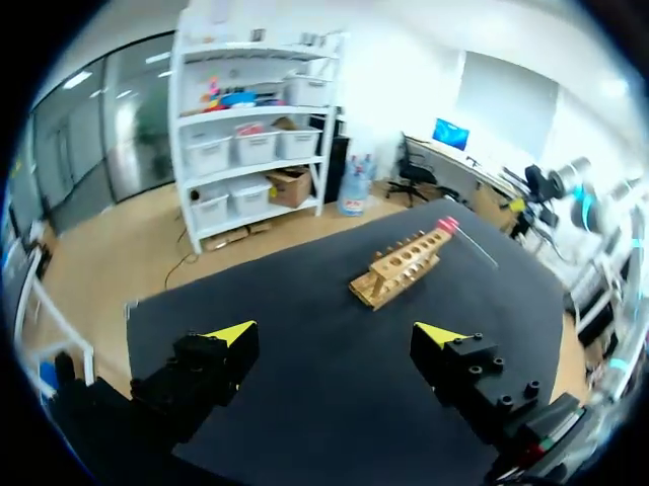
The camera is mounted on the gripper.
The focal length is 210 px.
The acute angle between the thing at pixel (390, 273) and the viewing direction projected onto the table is 49°.
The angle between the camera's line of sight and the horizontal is 38°.
